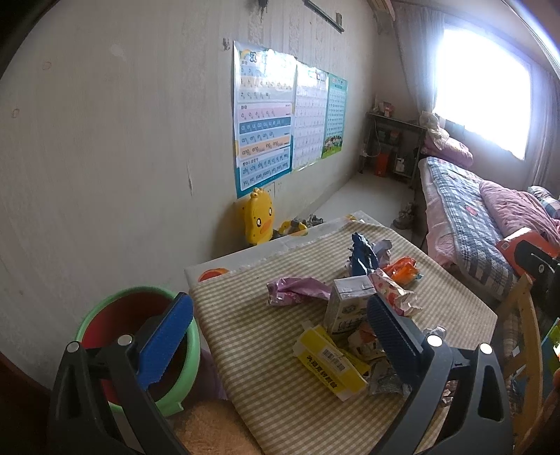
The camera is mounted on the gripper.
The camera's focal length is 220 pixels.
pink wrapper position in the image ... (294, 289)
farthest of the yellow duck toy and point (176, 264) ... yellow duck toy
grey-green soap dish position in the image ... Grey-green soap dish not found.
